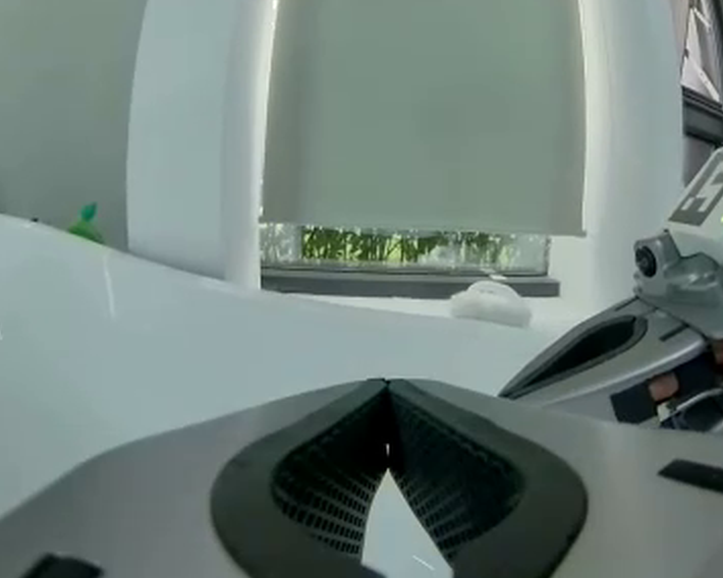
Find the depth of point (x=373, y=279).
Answer:
roughly 78.9 cm
Find the distance between point (x=532, y=228) and the camera.
Answer:
roughly 62.3 cm
I want to know how far point (x=161, y=298) is from point (x=306, y=196).
Answer:
roughly 33.7 cm
Depth reading at point (x=416, y=123)?
Answer:
roughly 55.7 cm
Point (x=161, y=298): more than 90 cm from the lens or not?
Answer:
no
